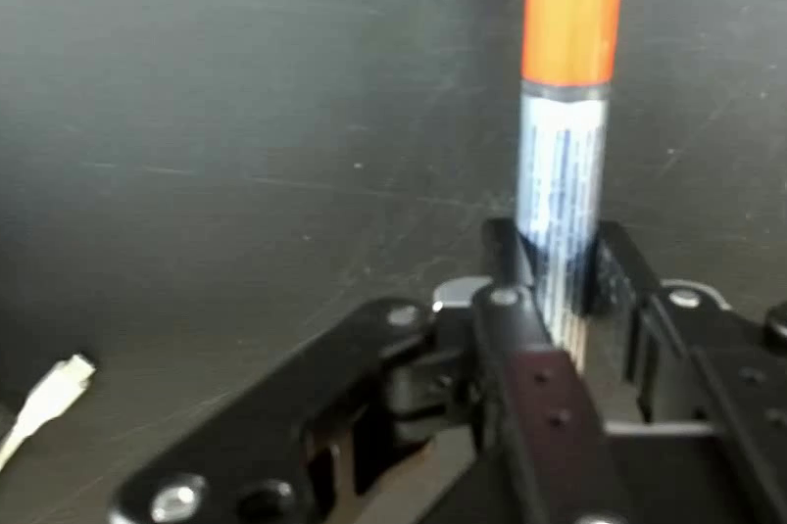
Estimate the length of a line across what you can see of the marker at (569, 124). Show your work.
Physical size ≈ 1.7 cm
Opposite edges: (522, 121), (605, 127)
Apparent size = √((605 - 522)² + (127 - 121)²) = 83 px
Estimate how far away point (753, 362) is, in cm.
10.1
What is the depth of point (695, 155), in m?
0.20
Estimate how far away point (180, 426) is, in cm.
24.5
